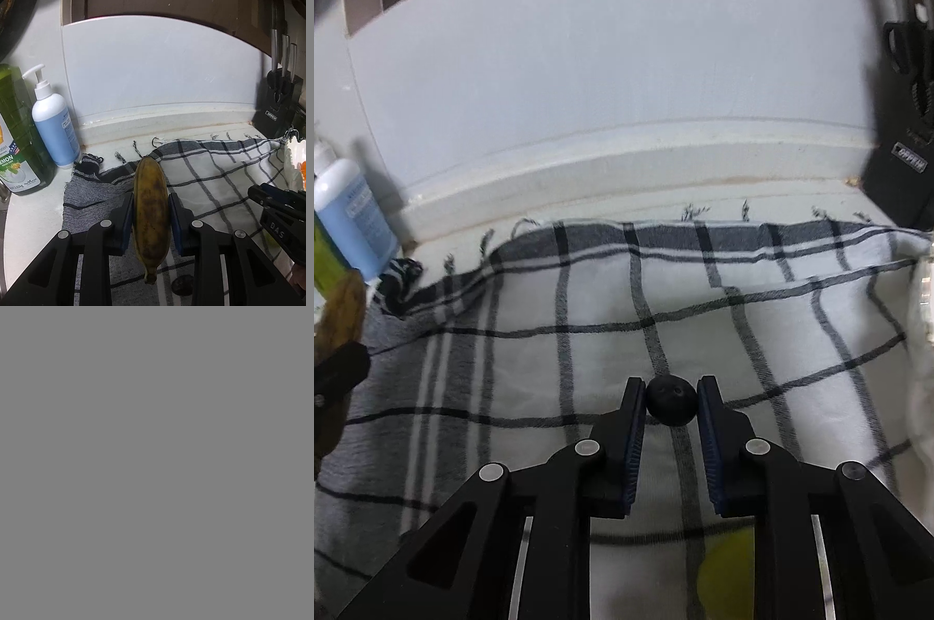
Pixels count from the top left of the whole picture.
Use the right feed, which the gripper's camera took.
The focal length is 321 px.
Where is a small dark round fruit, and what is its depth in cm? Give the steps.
Location: (671, 400)
Edges: (671, 374), (671, 426)
Span in the image = 426 - 374 = 52 px
True span ~ 2.1 cm
Depth = focal length * true span / span in the image = 321 * 2.1 / 52 = 13.0 cm
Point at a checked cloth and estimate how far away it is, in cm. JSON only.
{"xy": [572, 361], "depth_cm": 17.5}
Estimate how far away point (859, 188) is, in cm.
29.9
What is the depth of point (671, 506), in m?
0.12
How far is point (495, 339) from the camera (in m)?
0.18
